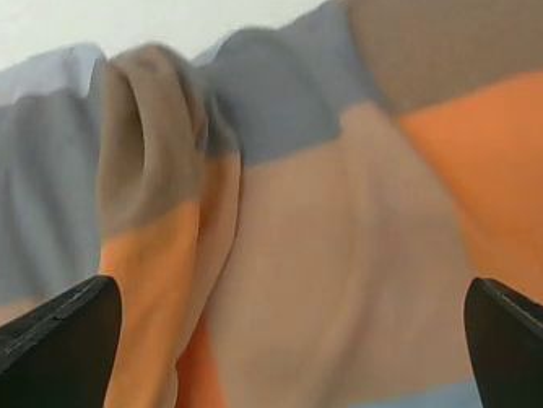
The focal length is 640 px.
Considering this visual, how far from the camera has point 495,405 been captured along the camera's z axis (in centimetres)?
12.3

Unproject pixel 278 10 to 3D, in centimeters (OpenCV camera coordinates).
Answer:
(0.6, -14.8, 48.7)

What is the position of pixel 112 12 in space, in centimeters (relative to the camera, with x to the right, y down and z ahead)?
(-13.1, -15.9, 53.3)

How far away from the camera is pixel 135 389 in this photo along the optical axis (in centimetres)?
22.0

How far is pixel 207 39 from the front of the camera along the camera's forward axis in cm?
50.0

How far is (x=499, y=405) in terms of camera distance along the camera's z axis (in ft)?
0.39

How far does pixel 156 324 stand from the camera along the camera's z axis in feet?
0.73

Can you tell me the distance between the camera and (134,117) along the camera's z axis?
0.780 feet

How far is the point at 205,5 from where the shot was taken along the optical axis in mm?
508

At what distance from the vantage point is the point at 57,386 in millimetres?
114

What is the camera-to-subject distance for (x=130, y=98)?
239 millimetres
